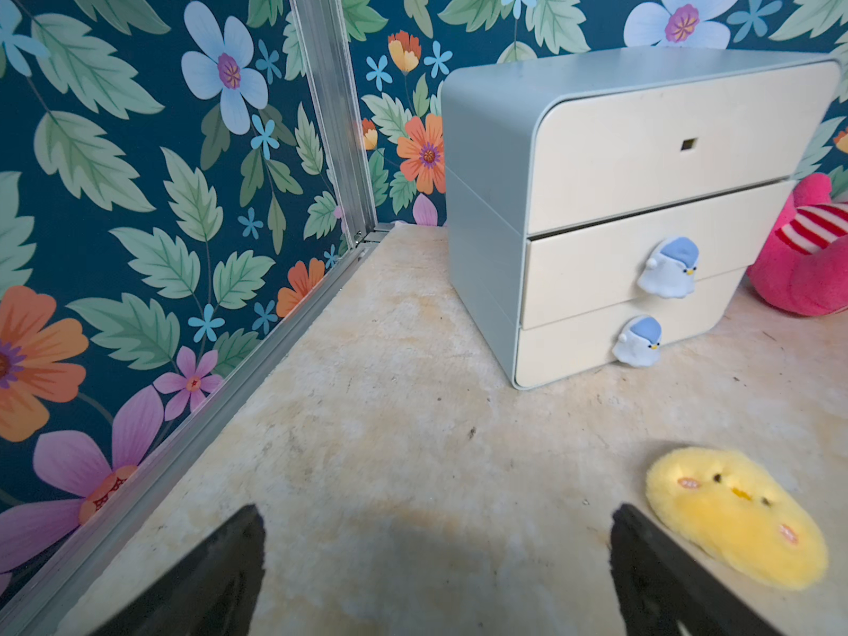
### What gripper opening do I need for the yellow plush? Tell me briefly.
4.6 centimetres

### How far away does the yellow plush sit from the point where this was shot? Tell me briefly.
Around 16.2 centimetres.

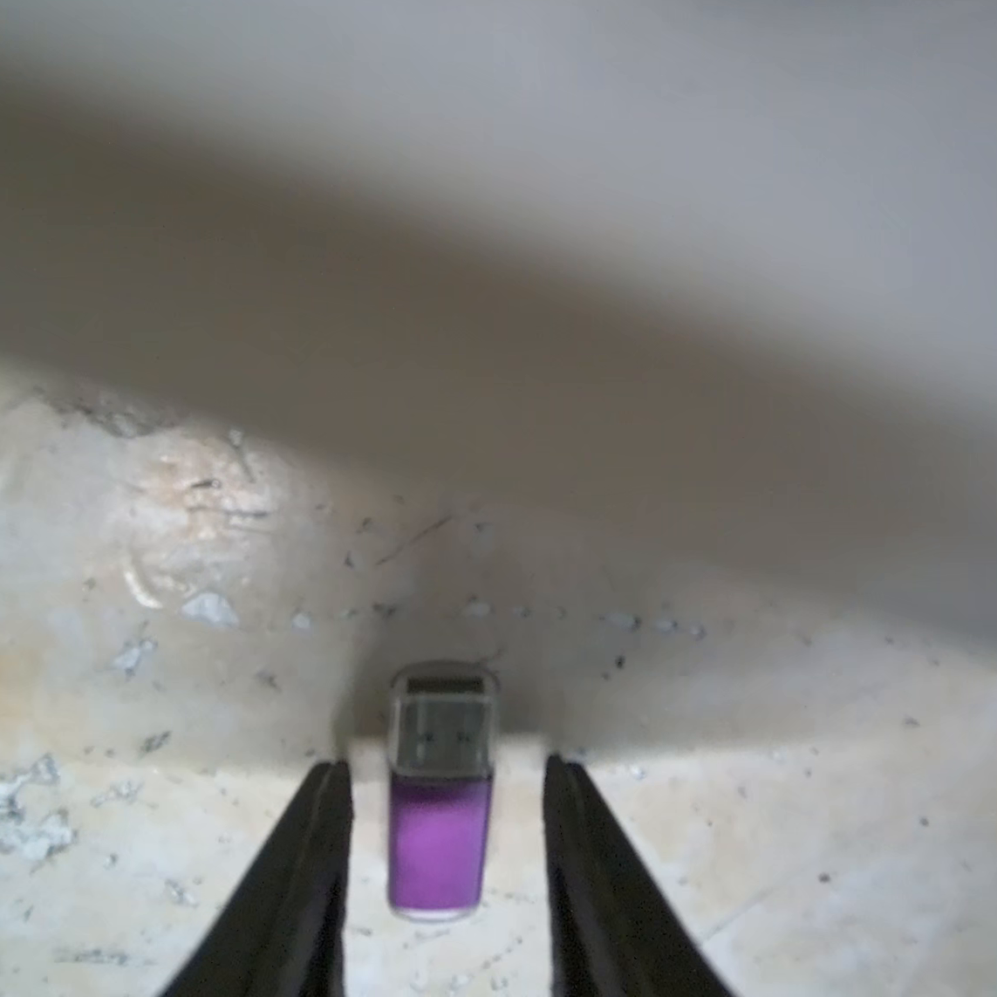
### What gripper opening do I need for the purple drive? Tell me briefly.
1.6 centimetres

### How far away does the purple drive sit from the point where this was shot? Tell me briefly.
Around 9.0 centimetres.

